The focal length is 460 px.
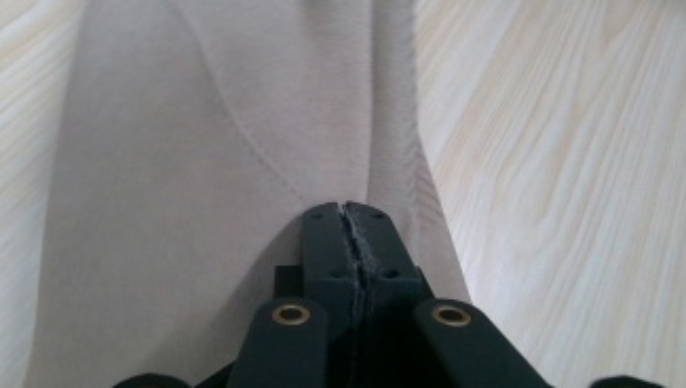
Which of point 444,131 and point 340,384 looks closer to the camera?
point 340,384

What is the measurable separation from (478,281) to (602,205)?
61mm

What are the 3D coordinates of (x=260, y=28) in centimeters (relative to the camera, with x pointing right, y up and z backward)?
(-2.5, 4.9, -13.6)

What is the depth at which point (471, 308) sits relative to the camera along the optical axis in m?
0.08

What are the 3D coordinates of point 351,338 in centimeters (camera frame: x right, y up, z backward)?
(0.1, -2.5, -7.9)

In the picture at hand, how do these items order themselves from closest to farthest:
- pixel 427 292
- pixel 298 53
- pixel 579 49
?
pixel 427 292 < pixel 298 53 < pixel 579 49

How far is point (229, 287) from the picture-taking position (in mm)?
92

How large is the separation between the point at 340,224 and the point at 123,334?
0.05 m

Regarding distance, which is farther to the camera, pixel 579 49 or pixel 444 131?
pixel 579 49

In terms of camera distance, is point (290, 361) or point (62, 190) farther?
point (62, 190)

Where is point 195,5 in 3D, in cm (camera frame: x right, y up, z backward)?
(-4.3, 5.5, -13.3)

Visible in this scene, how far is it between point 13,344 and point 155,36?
83 millimetres

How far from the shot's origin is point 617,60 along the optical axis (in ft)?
0.66

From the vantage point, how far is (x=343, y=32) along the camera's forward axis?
0.486ft

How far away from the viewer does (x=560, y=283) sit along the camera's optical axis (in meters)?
0.15

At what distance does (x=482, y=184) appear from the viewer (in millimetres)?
152

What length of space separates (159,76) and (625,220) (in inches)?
6.19

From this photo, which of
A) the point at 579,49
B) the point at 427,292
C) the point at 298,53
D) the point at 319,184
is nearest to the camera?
the point at 427,292

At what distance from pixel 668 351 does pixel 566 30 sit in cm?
12.6

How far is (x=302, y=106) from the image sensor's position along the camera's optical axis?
0.416 ft

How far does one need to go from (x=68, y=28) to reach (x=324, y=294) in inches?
4.25

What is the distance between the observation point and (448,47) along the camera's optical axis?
0.17 metres

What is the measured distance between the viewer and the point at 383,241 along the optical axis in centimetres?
9.2
